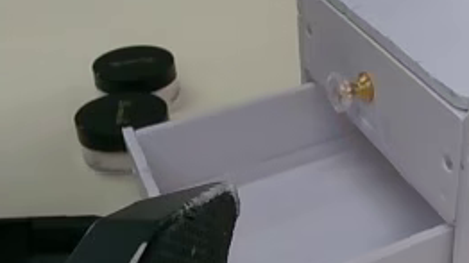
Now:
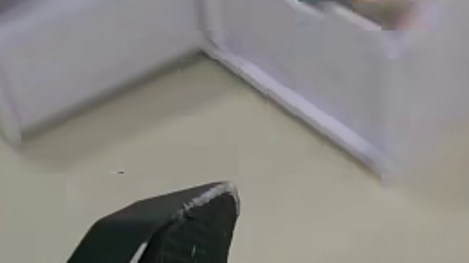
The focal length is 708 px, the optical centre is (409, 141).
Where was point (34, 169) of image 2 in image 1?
out of view
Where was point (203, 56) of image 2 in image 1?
out of view
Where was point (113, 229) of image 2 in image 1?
on the gripper
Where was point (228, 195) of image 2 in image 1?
on the gripper
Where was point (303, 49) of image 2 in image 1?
out of view
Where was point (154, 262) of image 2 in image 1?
on the gripper
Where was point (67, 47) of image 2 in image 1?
out of view
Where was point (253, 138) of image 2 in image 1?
out of view
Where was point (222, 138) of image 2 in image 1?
out of view
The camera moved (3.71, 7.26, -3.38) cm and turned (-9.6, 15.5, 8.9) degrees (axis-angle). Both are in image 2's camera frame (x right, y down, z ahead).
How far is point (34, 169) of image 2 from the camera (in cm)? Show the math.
In image 1: out of view, so can't triangulate
Estimated depth ≈ 28.5 cm
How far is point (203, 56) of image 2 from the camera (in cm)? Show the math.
In image 1: out of view, so can't triangulate
Estimated depth ≈ 35.2 cm
